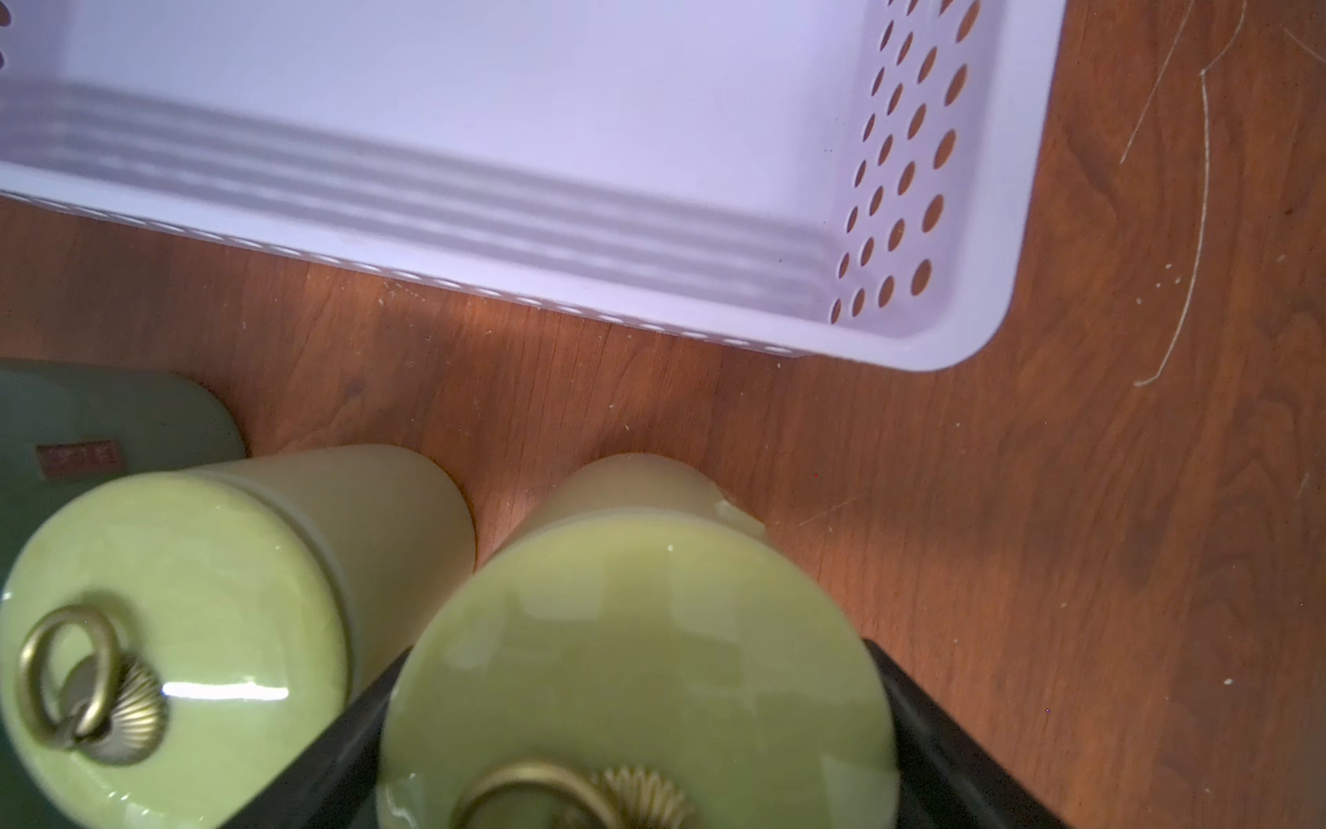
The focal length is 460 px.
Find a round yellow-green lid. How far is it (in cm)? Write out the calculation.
Location: (637, 640)
Edge pixels: (403, 669), (873, 669)
Apparent size = 873 − 403 = 470 px
Real size ≈ 6.9 cm
Depth = focal length × real size ÷ apparent size = 460 × 6.9 ÷ 470 = 6.8 cm
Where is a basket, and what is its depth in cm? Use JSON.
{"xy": [748, 174], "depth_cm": 17.8}
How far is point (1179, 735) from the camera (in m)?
0.177
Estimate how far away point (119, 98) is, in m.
0.179
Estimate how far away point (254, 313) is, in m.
0.181
